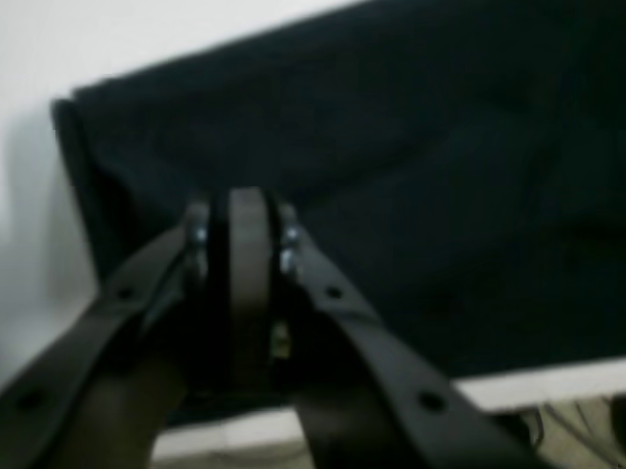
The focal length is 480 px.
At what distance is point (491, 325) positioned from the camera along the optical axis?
0.716 feet

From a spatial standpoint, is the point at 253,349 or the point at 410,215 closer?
the point at 253,349

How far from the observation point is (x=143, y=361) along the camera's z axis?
3.09 inches

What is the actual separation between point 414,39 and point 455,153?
51 millimetres

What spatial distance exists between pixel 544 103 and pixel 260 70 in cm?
11.9

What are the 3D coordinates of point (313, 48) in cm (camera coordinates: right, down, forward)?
(-0.1, -7.8, 20.2)

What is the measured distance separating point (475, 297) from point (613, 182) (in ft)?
0.237

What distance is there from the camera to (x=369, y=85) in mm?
206

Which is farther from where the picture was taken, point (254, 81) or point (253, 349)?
point (254, 81)

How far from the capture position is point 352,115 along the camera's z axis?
20.6 cm

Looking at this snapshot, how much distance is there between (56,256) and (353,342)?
0.164 meters

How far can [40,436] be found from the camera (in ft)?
0.168

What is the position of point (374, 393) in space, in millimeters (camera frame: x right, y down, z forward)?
(8, 21, 67)

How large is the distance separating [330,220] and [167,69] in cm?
9.4

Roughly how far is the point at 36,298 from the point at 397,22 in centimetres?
19.3

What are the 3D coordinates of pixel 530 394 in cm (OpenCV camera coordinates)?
(9.0, 6.8, 22.1)

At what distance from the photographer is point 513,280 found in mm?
216

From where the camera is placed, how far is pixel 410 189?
0.209m

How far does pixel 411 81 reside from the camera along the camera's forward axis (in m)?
0.208

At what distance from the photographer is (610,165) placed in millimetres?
217

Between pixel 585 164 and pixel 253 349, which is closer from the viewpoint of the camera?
pixel 253 349
